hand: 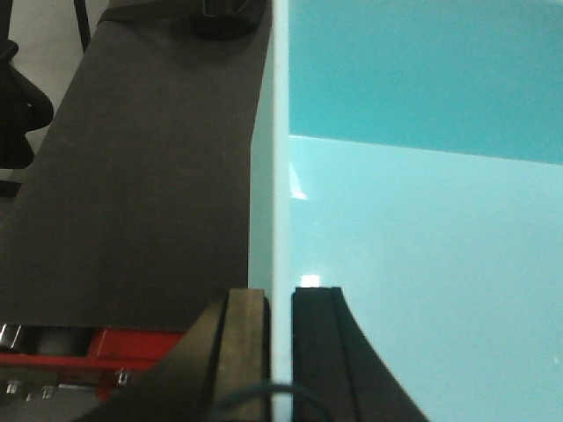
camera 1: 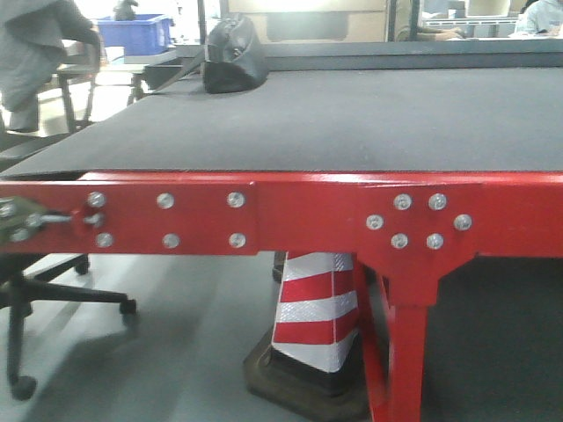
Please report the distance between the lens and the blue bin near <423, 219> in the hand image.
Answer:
23.7 cm
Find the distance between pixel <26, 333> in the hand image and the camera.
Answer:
43.7 cm
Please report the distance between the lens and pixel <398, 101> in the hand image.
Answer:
23.2 cm
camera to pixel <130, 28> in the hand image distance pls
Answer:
77.5 cm
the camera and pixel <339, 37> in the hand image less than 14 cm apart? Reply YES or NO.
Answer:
NO
